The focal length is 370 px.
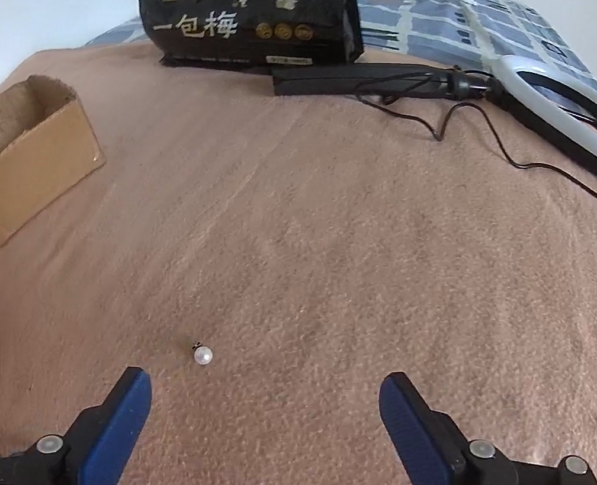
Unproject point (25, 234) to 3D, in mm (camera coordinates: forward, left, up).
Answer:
(213, 198, 11)

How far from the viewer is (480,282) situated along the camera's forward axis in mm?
183

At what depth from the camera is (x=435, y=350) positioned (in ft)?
0.521

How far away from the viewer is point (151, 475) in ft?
0.396

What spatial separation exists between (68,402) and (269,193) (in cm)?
16.8

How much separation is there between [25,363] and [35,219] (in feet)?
0.395

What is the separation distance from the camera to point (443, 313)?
0.171m

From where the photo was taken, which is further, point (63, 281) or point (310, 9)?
point (310, 9)

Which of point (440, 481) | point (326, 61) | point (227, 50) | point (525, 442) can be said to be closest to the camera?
point (440, 481)

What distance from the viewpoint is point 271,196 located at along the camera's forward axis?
0.226 meters

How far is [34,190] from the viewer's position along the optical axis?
8.35 inches

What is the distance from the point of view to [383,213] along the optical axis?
21.7 centimetres

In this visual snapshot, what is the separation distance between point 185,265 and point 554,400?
0.211 metres

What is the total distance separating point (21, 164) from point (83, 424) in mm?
208

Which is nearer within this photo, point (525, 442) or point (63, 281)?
point (525, 442)

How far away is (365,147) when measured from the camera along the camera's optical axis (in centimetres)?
25.9

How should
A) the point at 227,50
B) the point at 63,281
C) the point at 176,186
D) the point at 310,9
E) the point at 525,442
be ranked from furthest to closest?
the point at 227,50
the point at 310,9
the point at 176,186
the point at 63,281
the point at 525,442

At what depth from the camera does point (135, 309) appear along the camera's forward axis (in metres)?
0.174

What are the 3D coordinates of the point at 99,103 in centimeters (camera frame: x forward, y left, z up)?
(33.1, 20.9, 15.5)

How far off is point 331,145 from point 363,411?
0.185 meters

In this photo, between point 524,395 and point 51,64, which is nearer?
point 524,395

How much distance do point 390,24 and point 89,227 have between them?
1.811 feet

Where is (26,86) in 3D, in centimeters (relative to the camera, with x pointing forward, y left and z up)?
(28.0, 27.8, 17.4)
